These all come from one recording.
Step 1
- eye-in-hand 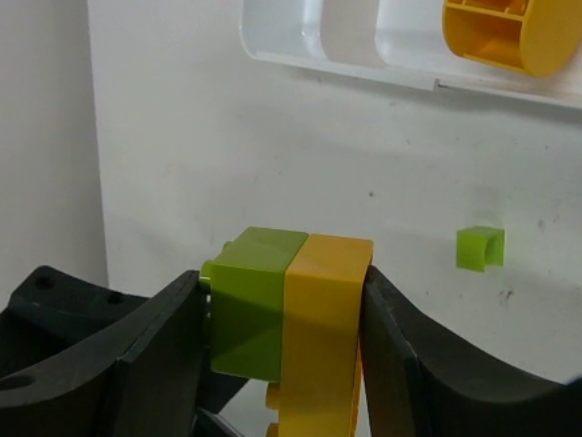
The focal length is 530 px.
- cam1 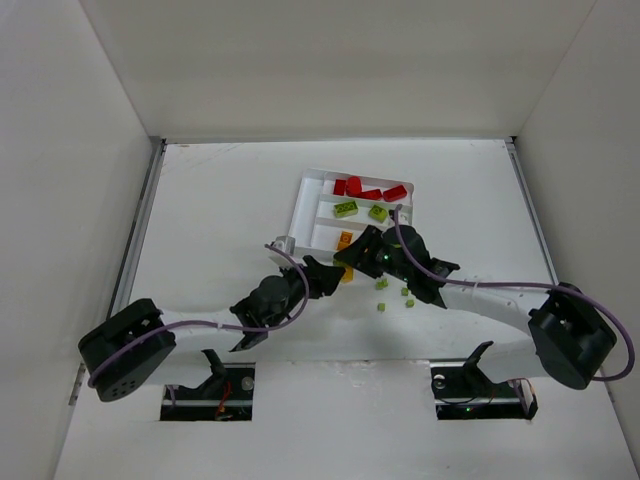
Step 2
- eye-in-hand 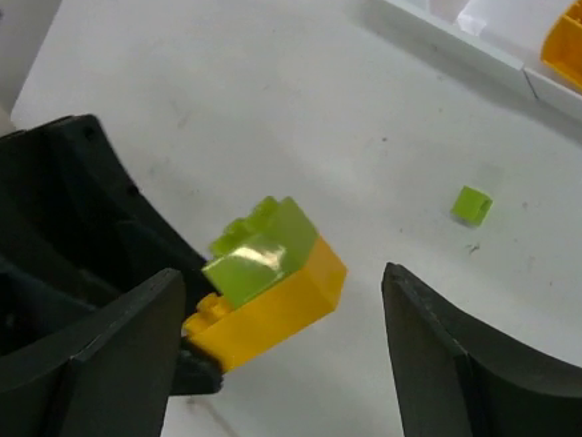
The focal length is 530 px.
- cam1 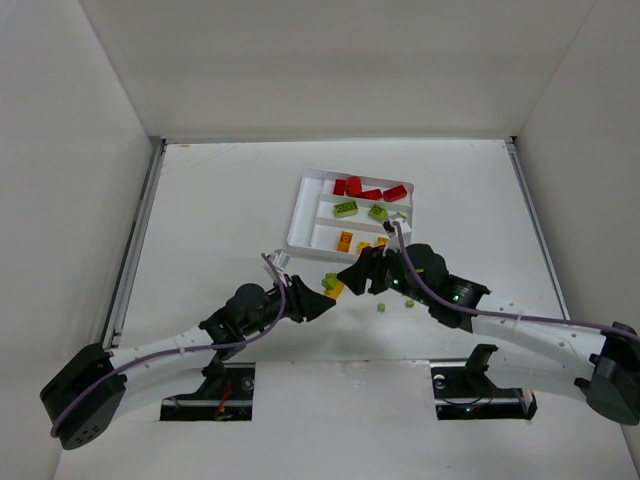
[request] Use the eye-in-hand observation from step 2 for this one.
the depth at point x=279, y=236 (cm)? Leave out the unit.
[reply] 18.2
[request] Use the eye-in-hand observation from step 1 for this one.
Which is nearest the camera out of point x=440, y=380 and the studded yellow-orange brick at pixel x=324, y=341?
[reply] point x=440, y=380
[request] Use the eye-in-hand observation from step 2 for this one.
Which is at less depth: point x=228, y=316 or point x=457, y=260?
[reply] point x=228, y=316
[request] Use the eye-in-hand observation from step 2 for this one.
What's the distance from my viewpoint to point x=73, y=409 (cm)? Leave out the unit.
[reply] 8.1
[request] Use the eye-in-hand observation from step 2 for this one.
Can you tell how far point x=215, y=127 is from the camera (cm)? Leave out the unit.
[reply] 41.0
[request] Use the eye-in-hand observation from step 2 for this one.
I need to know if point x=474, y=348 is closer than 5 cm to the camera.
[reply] No.
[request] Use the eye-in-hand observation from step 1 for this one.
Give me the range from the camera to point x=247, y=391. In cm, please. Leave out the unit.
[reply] 41.2
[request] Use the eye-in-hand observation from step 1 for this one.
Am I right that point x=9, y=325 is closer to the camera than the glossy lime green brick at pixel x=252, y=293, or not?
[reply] No.
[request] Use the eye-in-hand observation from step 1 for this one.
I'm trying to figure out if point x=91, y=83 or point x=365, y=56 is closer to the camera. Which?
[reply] point x=365, y=56
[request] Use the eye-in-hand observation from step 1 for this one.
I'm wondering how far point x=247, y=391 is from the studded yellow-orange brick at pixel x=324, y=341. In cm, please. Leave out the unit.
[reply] 30.3
